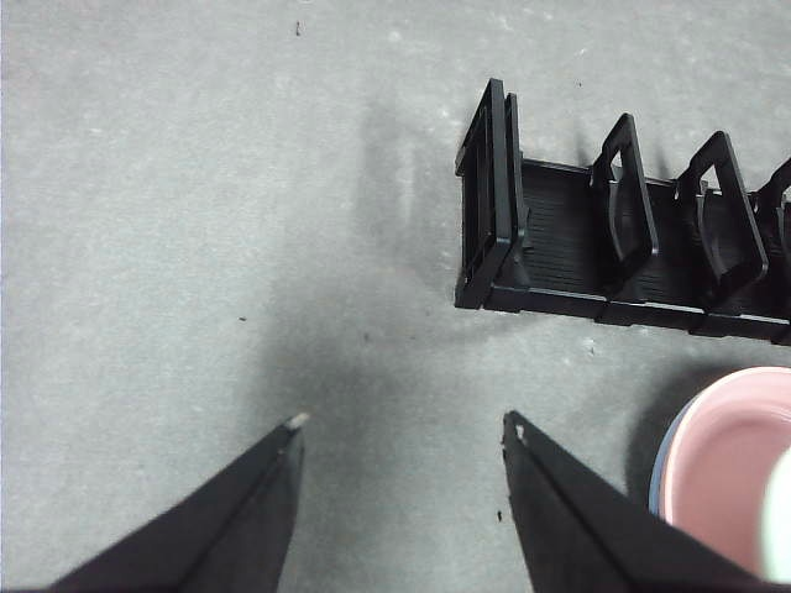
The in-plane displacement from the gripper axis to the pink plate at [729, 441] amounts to 19.6 cm to the right and 13.1 cm down.
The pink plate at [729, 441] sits 29.9 cm from the gripper's fingertips.
